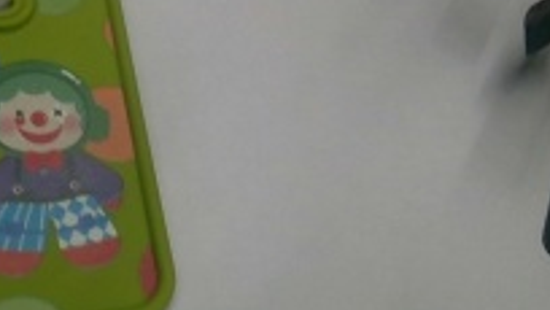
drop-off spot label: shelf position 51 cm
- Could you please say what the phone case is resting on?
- A plain pale surface.
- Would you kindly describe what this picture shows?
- A green phone case with a cartoon clown on it lies at the left of a plain pale surface, with dark gripper parts visible at the right edge.
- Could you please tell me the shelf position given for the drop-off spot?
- The drop-off spot's shelf position is 51 cm.
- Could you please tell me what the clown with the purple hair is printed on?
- The clown's hair is green; it's on a phone case.
- Find the distance between the phone case at pixel (33,136) and the camera.
- ~18.7 cm
- Could you check if the spot at pixel (279,187) is closer to the camera than 60 cm? Write 1 for yes and 0 for no.
- 1
